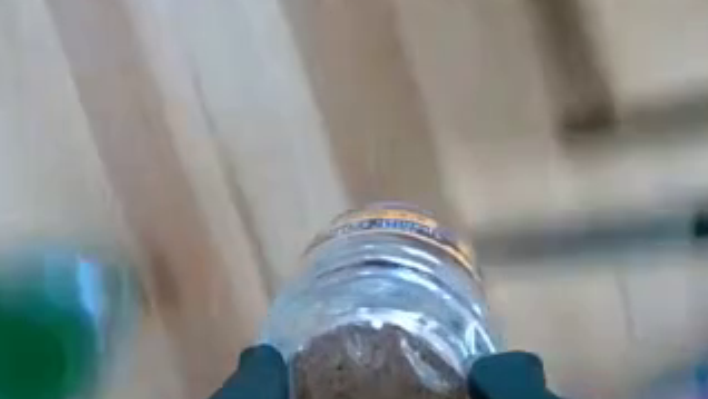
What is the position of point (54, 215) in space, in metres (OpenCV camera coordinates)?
(-0.118, 0.006, 0.274)

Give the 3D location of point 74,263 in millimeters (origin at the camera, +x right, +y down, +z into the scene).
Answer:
(-111, 26, 276)

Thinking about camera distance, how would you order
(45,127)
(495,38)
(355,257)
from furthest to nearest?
1. (495,38)
2. (45,127)
3. (355,257)

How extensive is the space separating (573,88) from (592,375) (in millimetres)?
126

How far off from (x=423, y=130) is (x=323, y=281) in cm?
20.0

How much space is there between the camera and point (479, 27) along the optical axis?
1.019ft

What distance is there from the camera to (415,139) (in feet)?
1.00

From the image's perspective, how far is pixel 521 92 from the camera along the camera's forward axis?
0.31 m

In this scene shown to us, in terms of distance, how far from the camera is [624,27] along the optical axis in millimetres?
323

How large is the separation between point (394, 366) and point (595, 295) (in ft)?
0.81

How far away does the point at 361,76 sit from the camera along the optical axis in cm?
30.0

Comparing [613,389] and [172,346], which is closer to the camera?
[172,346]

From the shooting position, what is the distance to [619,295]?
0.32 m

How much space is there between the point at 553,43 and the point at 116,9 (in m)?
0.18

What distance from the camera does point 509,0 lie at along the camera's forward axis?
12.33 inches

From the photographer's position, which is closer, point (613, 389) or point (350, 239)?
point (350, 239)

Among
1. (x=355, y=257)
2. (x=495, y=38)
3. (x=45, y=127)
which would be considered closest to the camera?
(x=355, y=257)

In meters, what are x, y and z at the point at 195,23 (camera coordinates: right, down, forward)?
(-0.063, -0.069, 0.286)

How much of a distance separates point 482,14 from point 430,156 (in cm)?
6.3

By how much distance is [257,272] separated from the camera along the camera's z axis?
29.0cm

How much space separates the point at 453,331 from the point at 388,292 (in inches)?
0.43

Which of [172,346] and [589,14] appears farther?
[589,14]

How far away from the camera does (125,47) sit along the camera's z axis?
280mm
